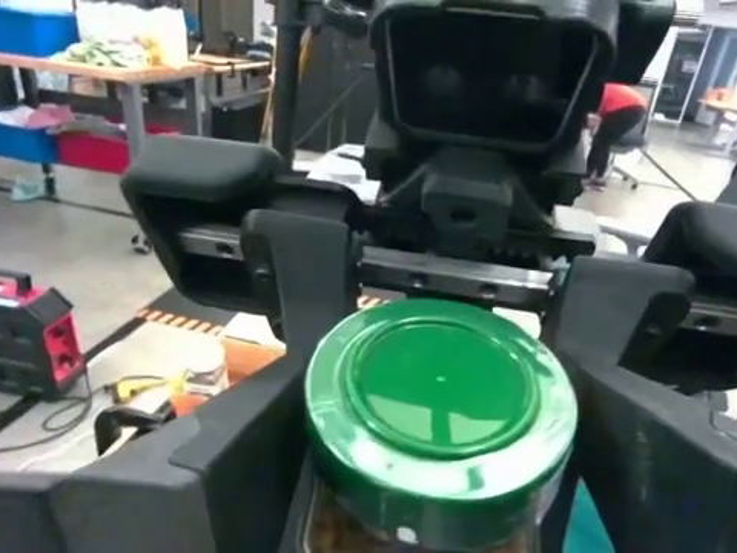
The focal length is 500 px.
Could you estimate how far point (137, 42) is from the camera? No need to be exact. Reply in plain English.
Answer: The camera depth at point (137, 42) is 2.9 m.
Tell me how far into the scene point (0, 215) sits, measured from the camera. No need to be exact. Reply in plain English.
Answer: Point (0, 215) has a depth from the camera of 3.4 m.
Give the 3D distance separating point (447, 264) and point (0, 215). No need to be exact. Reply in plain English.
Answer: Point (0, 215) lies at a distance from point (447, 264) of about 4.1 m.
Distance of point (33, 51) from the lens? No need to be exact. Reply in plain English.
Answer: Point (33, 51) sits 2.7 m from the camera.
Work out whether point (570, 82) or point (447, 264) is the more distant one. Reply in plain English.
Answer: In terms of distance to the camera, between point (570, 82) and point (447, 264) the larger belongs to point (447, 264).
